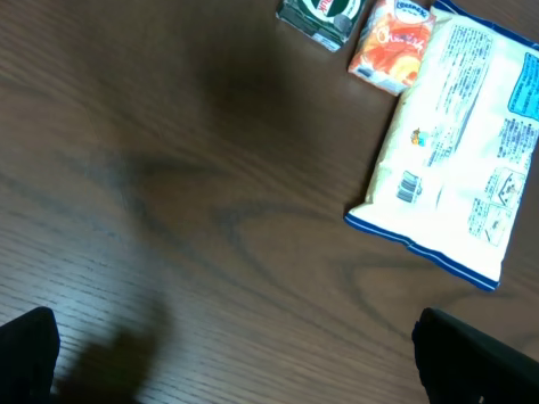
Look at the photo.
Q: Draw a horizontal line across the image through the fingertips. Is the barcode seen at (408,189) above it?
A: yes
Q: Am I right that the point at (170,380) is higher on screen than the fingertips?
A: no
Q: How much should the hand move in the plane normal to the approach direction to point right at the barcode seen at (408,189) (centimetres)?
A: 14.1 centimetres to the right, 5.0 centimetres down
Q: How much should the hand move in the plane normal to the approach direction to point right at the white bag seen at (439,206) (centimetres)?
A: 16.5 centimetres to the right, 6.1 centimetres down
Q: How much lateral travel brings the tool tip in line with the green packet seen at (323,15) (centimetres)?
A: 7.2 centimetres to the right
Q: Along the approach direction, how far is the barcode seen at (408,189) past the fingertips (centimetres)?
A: 19.8 centimetres
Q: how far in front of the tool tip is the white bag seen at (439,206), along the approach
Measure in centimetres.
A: 19.1 centimetres
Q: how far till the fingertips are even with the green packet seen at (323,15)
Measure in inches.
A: 10.0 inches
